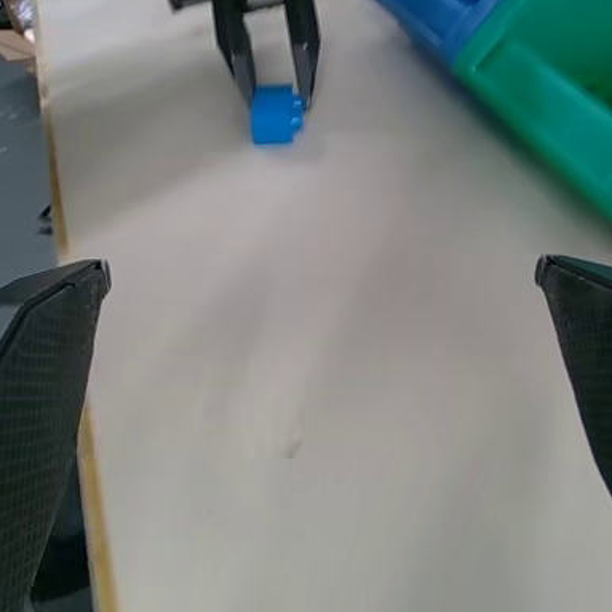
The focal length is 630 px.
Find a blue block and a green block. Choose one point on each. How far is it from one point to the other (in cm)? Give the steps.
Blue block: at (275, 112), depth ~ 29.4 cm
Green block: at (590, 99), depth ~ 23.6 cm
Gap across the image ~ 12.0 cm
Depth gap = 29.4 - 23.6 = 5.8 cm
Distance = sqrt(gap across the image**2 + depth gap**2) = sqrt(12.0**2 + 5.8**2) = 13.3 cm
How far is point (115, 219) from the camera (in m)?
0.259
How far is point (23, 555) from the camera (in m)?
0.069
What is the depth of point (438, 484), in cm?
17.4
